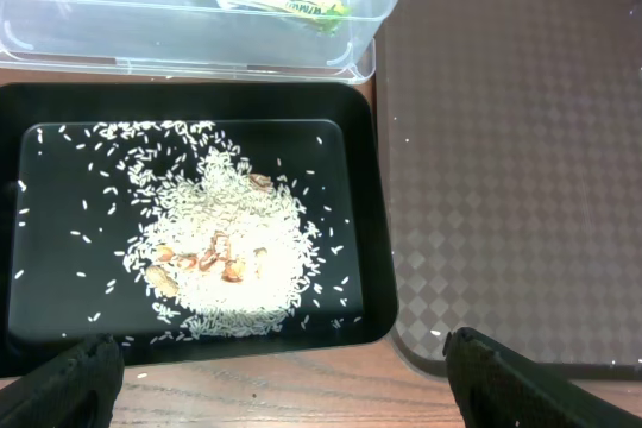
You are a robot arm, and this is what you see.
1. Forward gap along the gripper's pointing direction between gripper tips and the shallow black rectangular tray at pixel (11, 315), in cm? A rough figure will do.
13 centimeters
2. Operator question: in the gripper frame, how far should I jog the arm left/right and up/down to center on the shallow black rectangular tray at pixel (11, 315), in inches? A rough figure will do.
7 inches to the left; 4 inches down
